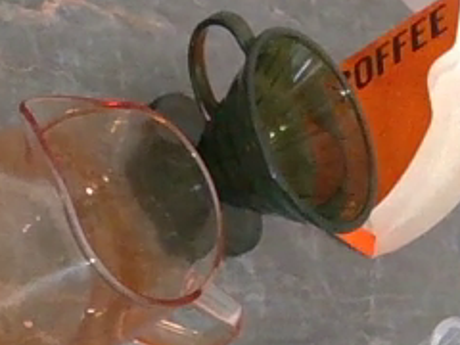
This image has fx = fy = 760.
- I need the orange pitcher at the dark green dripper. Do I move it left or right in the picture?
- right
- From this view, does the dark green dripper appear narrower than 8.4 inches?
- yep
- Is the orange pitcher sitting left or right of the filter box located at [428, 117] in the photo?
- left
- is the filter box located at [428, 117] down or up from the orange pitcher in the frame
- up
- The orange pitcher doesn't move. Which direction in the frame, up or down, does the dark green dripper have to travel to reach it?
- down
- Tell me: is the dark green dripper closer to or farther from the camera than the orange pitcher?
- farther
- If the filter box located at [428, 117] is the reference, is the orange pitcher farther from the camera or closer?
- closer
